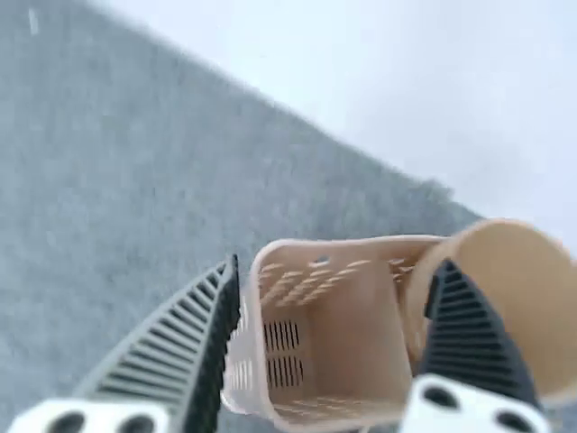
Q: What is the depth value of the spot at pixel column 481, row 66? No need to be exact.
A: 29 cm
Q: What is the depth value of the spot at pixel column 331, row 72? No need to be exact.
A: 34 cm
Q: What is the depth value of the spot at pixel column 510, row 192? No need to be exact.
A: 37 cm
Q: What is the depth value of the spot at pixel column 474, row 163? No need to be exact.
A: 36 cm
